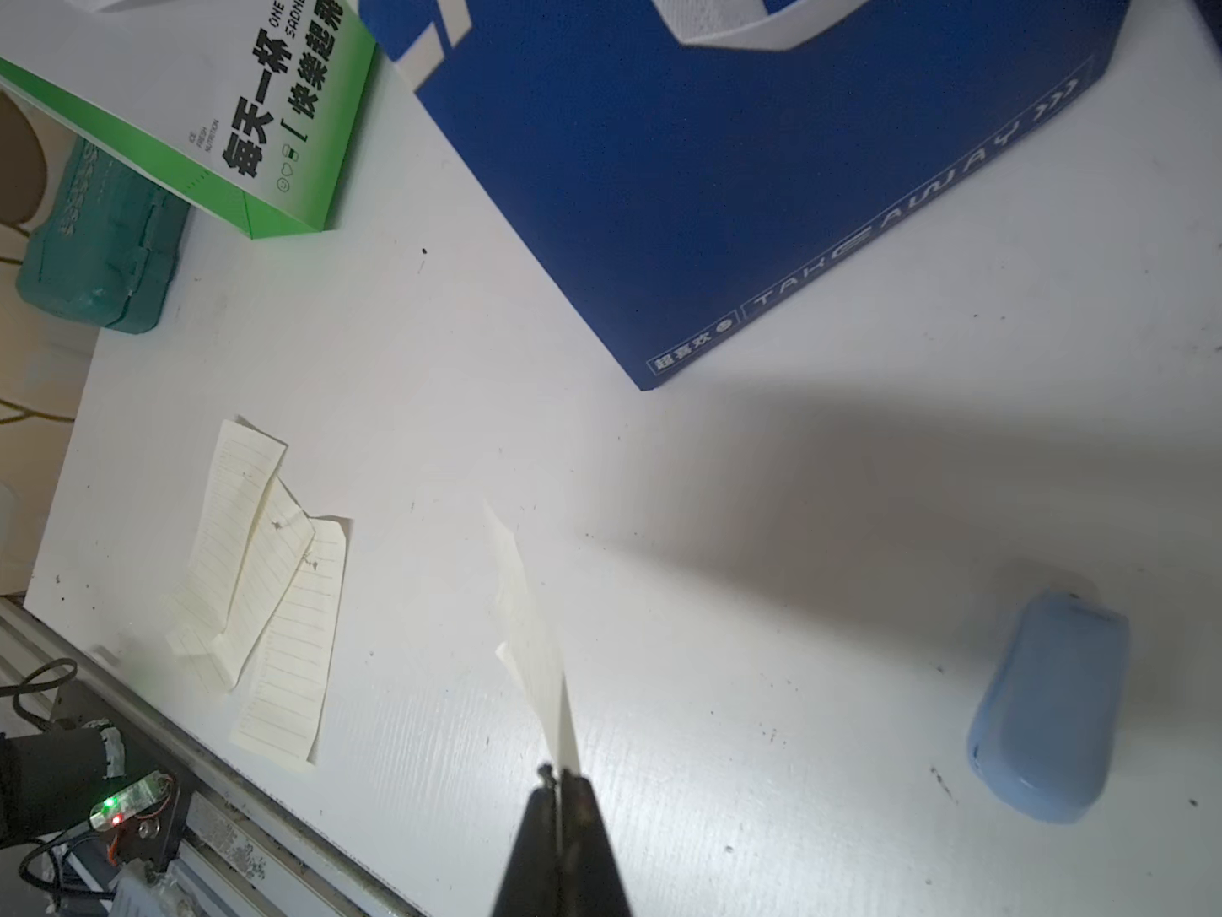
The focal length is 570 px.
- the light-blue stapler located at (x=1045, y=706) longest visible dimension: 63 millimeters
